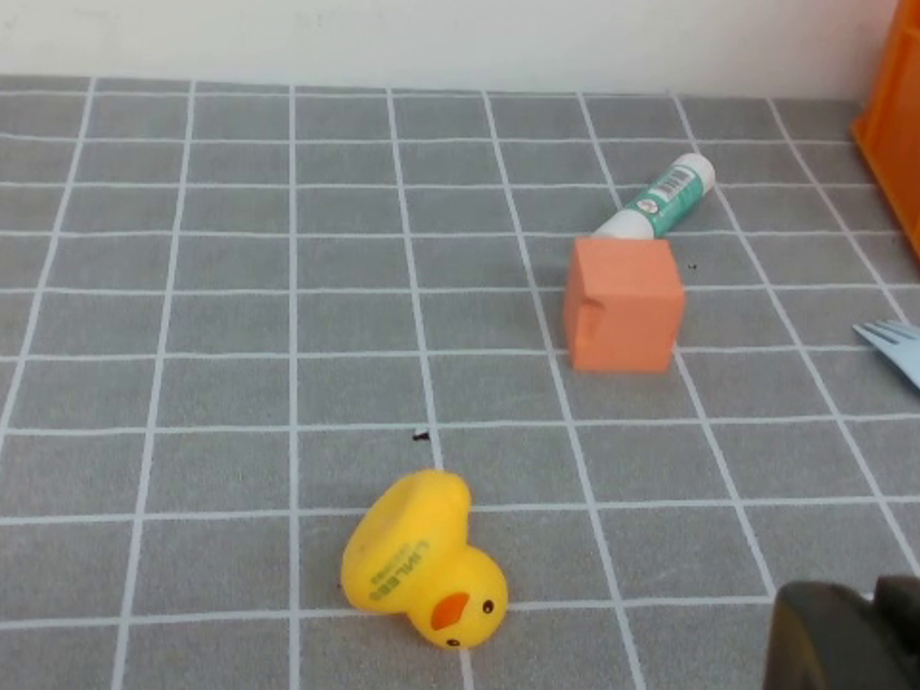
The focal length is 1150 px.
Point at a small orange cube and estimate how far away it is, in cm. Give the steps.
Position in the image: (625, 299)
Edges: (623, 240), (623, 370)
Apparent size = 370 - 240 = 130 px
True size ≈ 5.0 cm
Distance = focal length * true size / apparent size = 1150 * 5.0 / 130 = 44.2 cm
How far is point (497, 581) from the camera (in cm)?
33.8
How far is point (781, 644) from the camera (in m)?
0.11
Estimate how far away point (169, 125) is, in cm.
57.0
